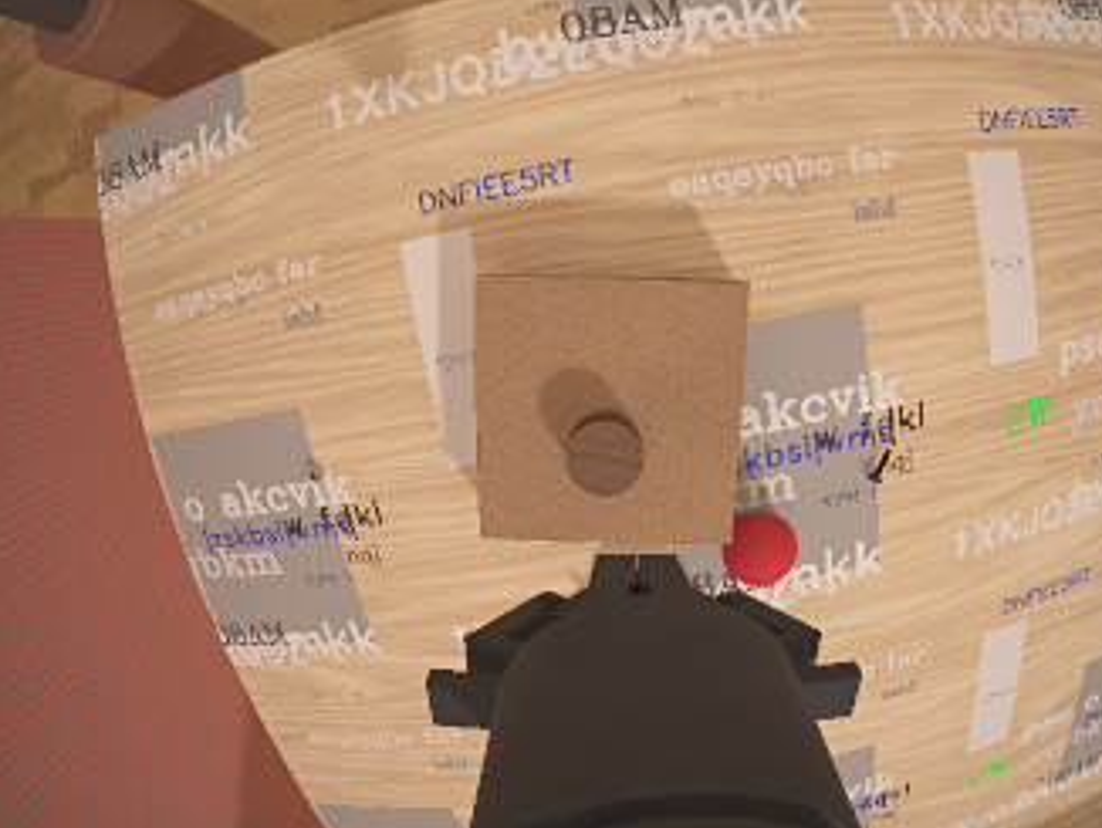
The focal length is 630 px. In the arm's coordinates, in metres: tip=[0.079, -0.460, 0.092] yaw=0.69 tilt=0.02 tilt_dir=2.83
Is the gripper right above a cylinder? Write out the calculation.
Cylinder: pixel (606, 454)
Going straight down, the gripper lands at: (625, 457)
Gap right in the image ~ -0.009 m
Gap up in the image ~ 0.001 m
Image right, in the arm's axes = (cos(yaw), sin(yaw)) = (cos(0.69), sin(0.69)) = (0.771, 0.637)
Image up, in the arm's axes = (-sin(yaw), cos(yaw)) = (-0.637, 0.771)
Move = gap right * image right + gap up * image up = -0.009 * (0.771, 0.637) + 0.001 * (-0.637, 0.771) = (-0.008, -0.005) m
New position = tip + move = (0.079, -0.460) + (-0.008, -0.005) = (0.071, -0.465) m
Length of the move = sqrt((-0.008)**2 + (-0.005)**2) = 0.009 m
Lined up (within 0.02 m)? 0.009 < 0.02, so yes
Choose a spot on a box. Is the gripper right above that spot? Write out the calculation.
Box: pixel (610, 366)
Going straight down, the gripper lands at: (625, 457)
Gap right in the image ~ -0.007 m
Gap up in the image ~ 0.038 m
Image right, in the arm's axes = (cos(yaw), sin(yaw)) = (cos(0.69), sin(0.69)) = (0.771, 0.637)
Image up, in the arm's axes = (-sin(yaw), cos(yaw)) = (-0.637, 0.771)
Move = gap right * image right + gap up * image up = -0.007 * (0.771, 0.637) + 0.038 * (-0.637, 0.771) = (-0.030, 0.025) m
New position = tip + move = (0.079, -0.460) + (-0.030, 0.025) = (0.049, -0.435) m
Length of the move = sqrt((-0.030)**2 + 0.025**2) = 0.039 m
Lined up (within 0.02 m)? 0.039 >= 0.02, so no
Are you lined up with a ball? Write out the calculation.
Ball: pixel (758, 549)
Going straight down, the gripper lands at: (625, 457)
Gap right in the image ~ 0.071 m
Gap up in the image ~ -0.057 m
Image right, in the arm's axes = (cos(yaw), sin(yaw)) = (cos(0.69), sin(0.69)) = (0.771, 0.637)
Image up, in the arm's axes = (-sin(yaw), cos(yaw)) = (-0.637, 0.771)
Move = gap right * image right + gap up * image up = 0.071 * (0.771, 0.637) + (-0.057) * (-0.637, 0.771) = (0.091, 0.001) m
New position = tip + move = (0.079, -0.460) + (0.091, 0.001) = (0.170, -0.459) m
Length of the move = sqrt(0.091**2 + 0.001**2) = 0.091 m
Lined up (within 0.02 m)? 0.091 >= 0.02, so no
